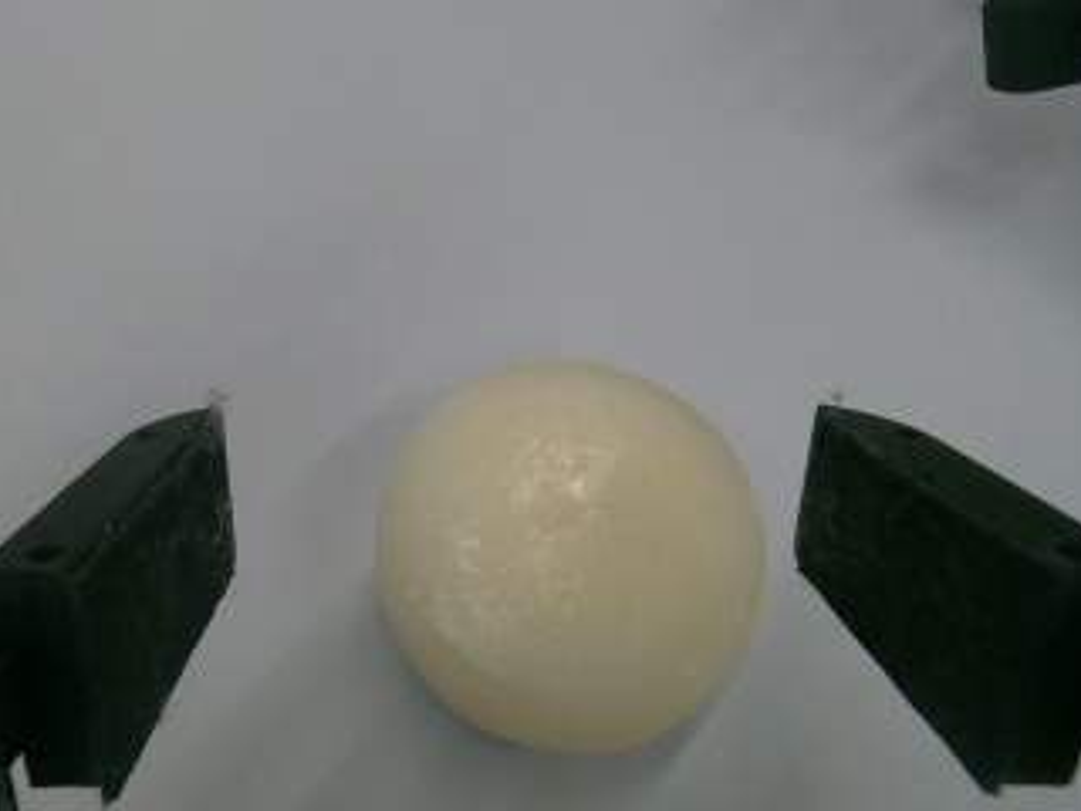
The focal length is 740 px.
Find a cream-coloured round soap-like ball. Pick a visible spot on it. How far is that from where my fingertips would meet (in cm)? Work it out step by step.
Where the fingertips would meet: at (502, 454), depth ≈ 11.4 cm
Cream-coloured round soap-like ball: at (565, 549), depth ≈ 11.6 cm
Forward = object depth − fingertip depth = 11.6 − 11.4 = 0.2 cm
Right of the fingertips ≈ 1.0 cm
Down from the fingertips ≈ 1.5 cm
Straight-line distance = √(forward² + right² + down²) = √(0.2² + 1.0² + 1.5²) = 1.8 cm
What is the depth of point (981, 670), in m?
0.07
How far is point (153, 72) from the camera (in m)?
0.23
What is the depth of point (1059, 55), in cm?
17.6
